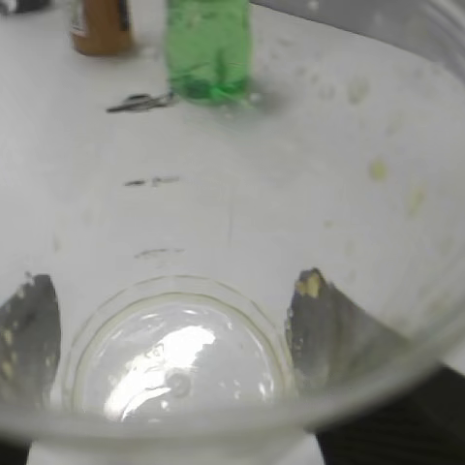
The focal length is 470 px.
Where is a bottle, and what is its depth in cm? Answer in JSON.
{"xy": [208, 31], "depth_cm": 29.9}
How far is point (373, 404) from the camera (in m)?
0.08
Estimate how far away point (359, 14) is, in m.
0.39
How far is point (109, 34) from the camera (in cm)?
37.1
